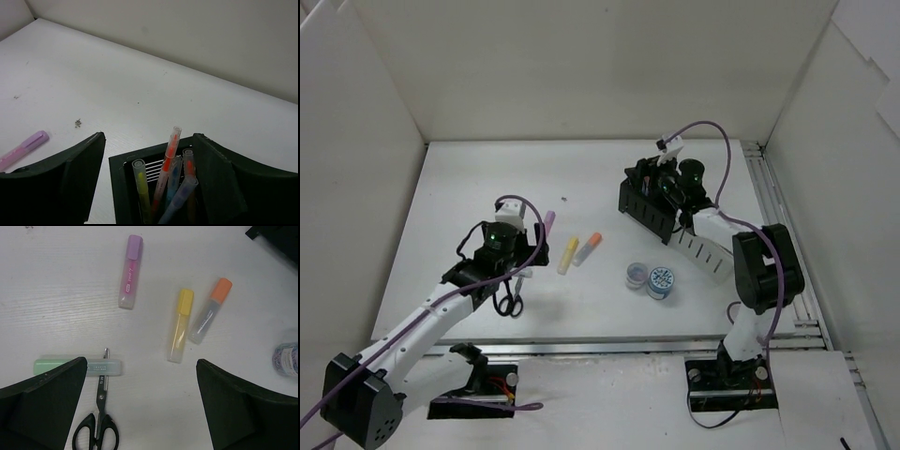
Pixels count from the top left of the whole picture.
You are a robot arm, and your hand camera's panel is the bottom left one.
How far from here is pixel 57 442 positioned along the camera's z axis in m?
0.104

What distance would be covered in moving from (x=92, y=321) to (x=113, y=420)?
151 mm

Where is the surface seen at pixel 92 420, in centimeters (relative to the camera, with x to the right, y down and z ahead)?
(-7.7, 11.2, 25.6)

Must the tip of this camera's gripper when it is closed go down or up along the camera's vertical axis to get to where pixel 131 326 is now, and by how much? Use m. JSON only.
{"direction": "up", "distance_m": 0.040}

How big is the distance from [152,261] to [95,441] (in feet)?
0.947

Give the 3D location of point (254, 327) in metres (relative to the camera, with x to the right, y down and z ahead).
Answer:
(0.187, -0.024, 0.315)

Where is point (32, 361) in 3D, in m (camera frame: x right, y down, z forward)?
(-0.163, 0.030, 0.257)

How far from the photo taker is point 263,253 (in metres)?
0.334

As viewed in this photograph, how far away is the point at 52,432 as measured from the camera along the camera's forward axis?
0.098 metres

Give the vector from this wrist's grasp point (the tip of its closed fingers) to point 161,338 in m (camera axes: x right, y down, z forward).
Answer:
(0.028, -0.022, 0.139)

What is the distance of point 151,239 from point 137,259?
0.168 feet

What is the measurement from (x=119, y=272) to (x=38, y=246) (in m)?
0.127

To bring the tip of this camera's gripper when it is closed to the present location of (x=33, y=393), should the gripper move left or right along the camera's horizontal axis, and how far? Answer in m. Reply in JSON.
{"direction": "left", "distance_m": 0.046}

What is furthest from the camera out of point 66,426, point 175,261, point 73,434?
point 175,261

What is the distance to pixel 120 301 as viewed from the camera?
279mm

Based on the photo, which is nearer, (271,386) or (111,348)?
(111,348)

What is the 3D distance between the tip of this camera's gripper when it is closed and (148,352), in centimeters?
13.4

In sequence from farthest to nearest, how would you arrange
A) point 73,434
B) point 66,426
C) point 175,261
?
point 175,261 > point 73,434 > point 66,426

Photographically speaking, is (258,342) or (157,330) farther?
(258,342)

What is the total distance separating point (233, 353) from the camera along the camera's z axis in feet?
0.998

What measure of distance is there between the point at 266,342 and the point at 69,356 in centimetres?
32.7

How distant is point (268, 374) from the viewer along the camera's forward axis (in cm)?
31.0

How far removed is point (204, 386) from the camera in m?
0.128

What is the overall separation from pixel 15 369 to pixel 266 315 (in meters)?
0.411

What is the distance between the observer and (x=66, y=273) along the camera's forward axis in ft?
0.909

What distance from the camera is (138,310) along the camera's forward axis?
0.288 m
